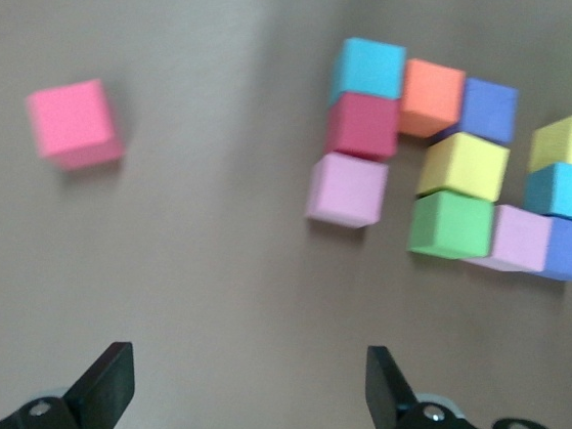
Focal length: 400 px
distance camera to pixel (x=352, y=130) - 16.1in
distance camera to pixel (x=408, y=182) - 18.8in
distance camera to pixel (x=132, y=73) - 17.2in
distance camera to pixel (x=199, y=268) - 16.8in
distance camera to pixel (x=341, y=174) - 15.9in
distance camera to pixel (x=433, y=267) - 18.5in
